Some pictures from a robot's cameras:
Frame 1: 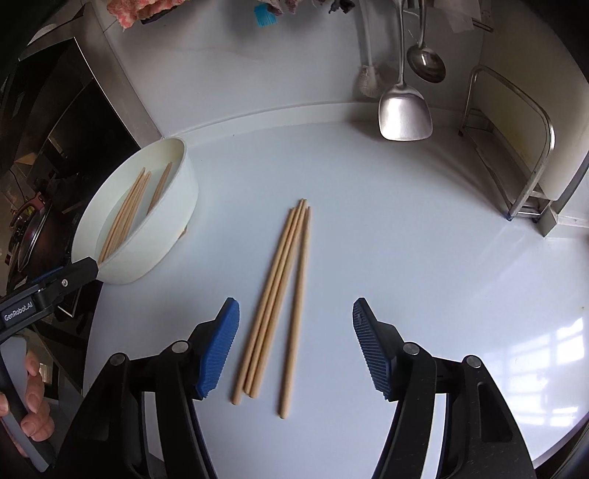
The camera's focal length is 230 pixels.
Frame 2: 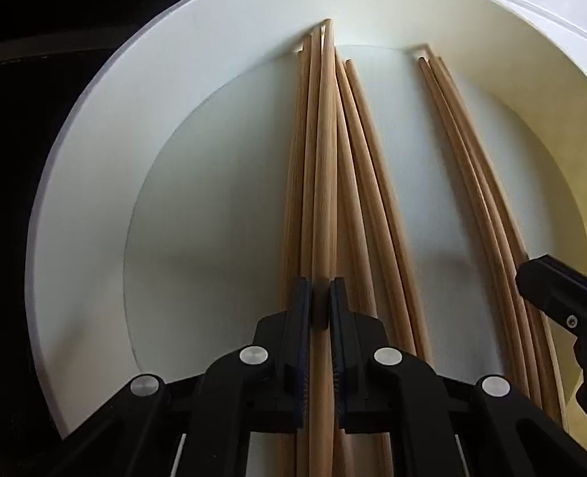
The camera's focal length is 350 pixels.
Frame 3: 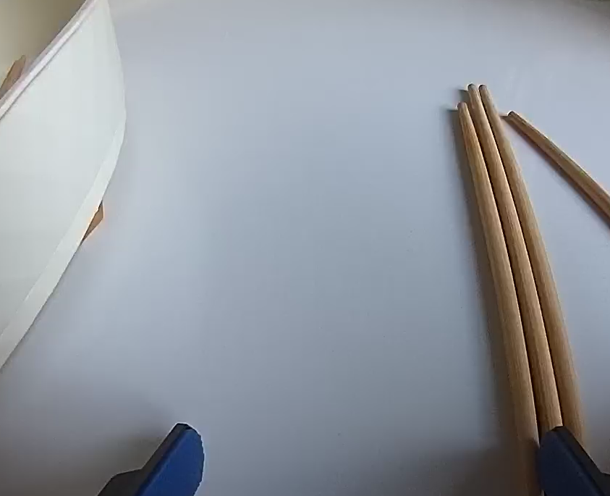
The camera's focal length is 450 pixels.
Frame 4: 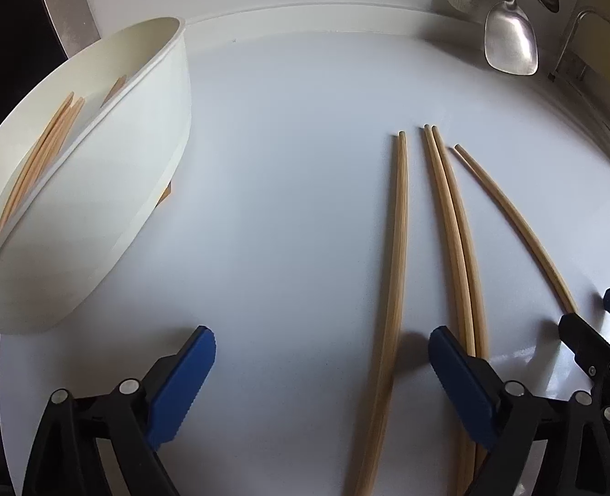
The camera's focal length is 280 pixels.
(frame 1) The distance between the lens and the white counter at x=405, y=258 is 8.9 inches.
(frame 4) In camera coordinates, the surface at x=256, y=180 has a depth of 6.3 inches.
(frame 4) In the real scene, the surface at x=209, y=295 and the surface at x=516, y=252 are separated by 6.6 inches, point to point.
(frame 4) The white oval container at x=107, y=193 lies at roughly 3.9 inches from the camera.
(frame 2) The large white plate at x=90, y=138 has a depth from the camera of 4.1 inches.
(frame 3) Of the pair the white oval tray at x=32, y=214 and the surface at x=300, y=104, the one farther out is the surface at x=300, y=104.
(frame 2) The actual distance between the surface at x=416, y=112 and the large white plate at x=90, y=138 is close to 6.3 inches.
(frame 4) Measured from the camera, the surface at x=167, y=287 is 5.2 inches away.
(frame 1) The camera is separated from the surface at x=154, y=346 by 9.0 inches.
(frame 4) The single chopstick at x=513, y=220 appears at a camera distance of 5.4 inches.
